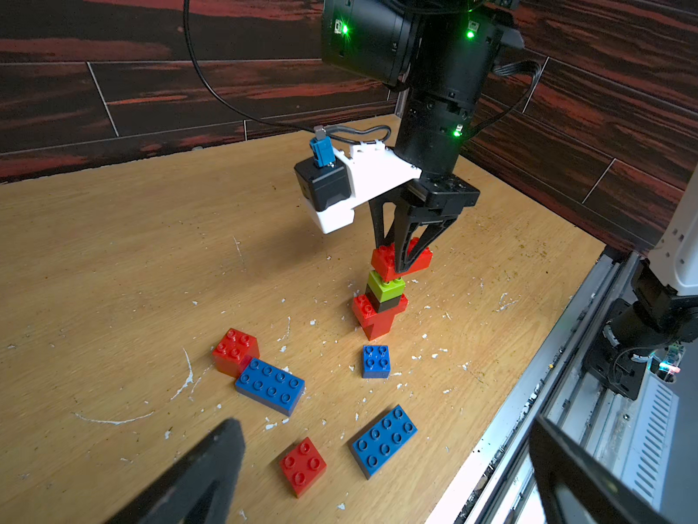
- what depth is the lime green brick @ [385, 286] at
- 317 mm
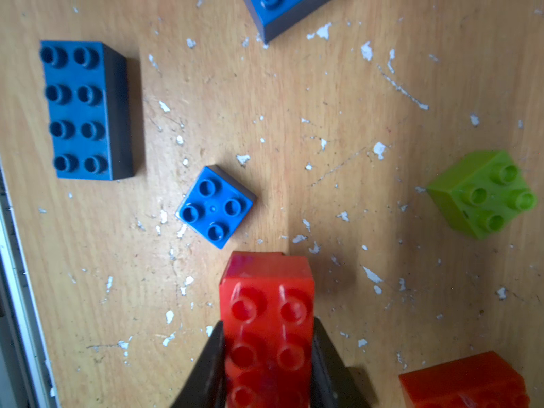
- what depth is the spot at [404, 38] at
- 122 mm
